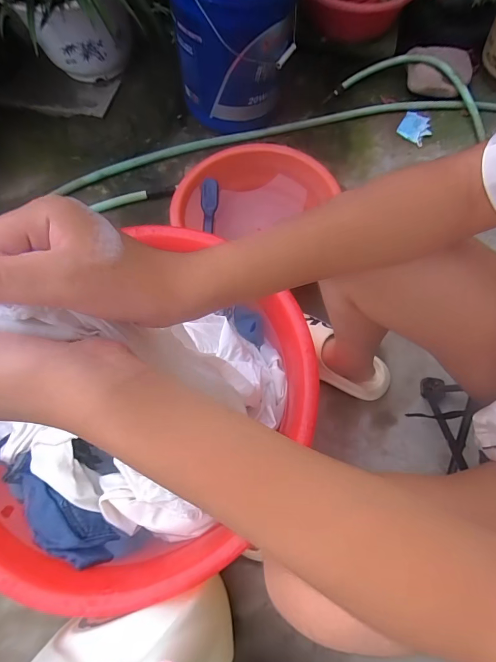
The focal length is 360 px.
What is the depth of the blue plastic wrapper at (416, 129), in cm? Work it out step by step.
Edges: (402, 118), (431, 136)
Physical size ≈ 9.2 cm
Apparent size = √((431 - 402)² + (136 - 118)²) = 34 px
Distance = focal length · physical size / apparent size = 360 · 9.2 / 34 = 97.4 cm
